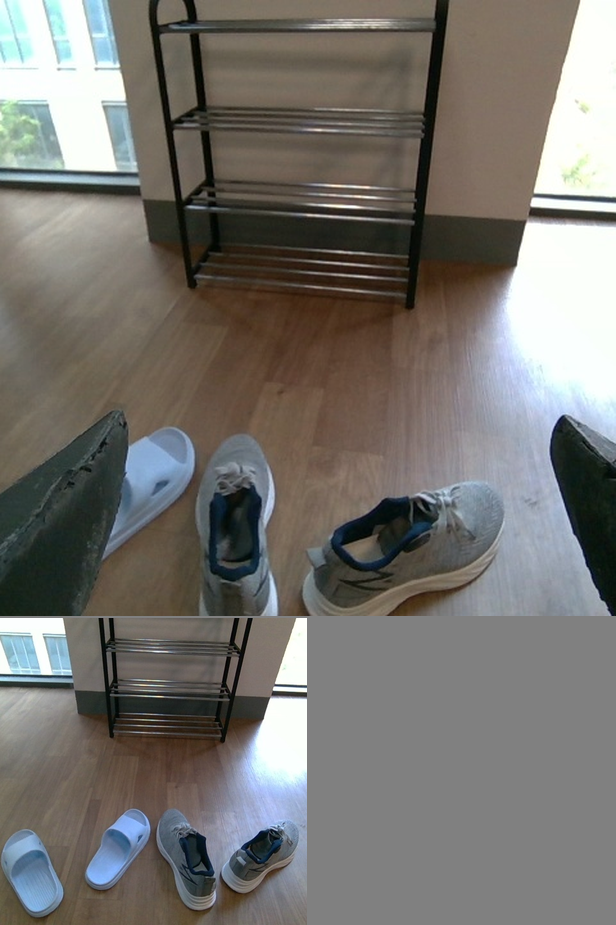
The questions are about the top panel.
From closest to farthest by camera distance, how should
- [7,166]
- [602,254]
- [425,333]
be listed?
[425,333] → [602,254] → [7,166]

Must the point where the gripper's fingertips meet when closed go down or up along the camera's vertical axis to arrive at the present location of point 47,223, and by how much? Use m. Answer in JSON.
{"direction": "up", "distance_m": 0.278}

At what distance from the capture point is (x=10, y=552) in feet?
0.207

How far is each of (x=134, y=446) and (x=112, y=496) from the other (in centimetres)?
68.2

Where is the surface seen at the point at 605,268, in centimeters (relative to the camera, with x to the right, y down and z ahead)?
(74.4, -9.8, 128.7)

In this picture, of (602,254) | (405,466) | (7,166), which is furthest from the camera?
(7,166)

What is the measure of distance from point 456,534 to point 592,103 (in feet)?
4.594

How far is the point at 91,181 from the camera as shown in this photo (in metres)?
1.766

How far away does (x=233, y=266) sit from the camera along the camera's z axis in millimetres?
1280

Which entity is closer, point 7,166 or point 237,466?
point 237,466

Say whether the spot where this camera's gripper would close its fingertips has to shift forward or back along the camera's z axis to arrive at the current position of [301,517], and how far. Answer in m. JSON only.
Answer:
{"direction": "forward", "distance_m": 0.577}

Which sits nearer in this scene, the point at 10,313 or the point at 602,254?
the point at 10,313

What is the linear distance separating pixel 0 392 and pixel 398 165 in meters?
0.936

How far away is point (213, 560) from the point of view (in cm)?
51.4

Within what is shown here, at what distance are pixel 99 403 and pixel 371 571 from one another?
0.534 metres

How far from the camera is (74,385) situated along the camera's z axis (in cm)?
88.7

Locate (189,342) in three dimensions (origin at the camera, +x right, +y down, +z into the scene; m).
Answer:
(-0.234, 0.067, 1.002)

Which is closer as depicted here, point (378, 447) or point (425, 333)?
point (378, 447)

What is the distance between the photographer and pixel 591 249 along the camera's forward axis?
1389 millimetres

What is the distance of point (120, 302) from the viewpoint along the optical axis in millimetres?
1132

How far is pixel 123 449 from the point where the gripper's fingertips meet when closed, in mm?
41

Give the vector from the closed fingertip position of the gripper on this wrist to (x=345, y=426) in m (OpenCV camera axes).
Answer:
(0.054, 0.165, 0.712)

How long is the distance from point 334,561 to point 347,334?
0.528m

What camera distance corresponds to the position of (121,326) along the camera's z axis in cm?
104.5

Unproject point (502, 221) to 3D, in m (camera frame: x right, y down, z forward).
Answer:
(0.466, -0.208, 1.235)

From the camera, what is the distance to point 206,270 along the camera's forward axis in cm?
126.1

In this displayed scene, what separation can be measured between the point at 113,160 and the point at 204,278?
3.169 feet
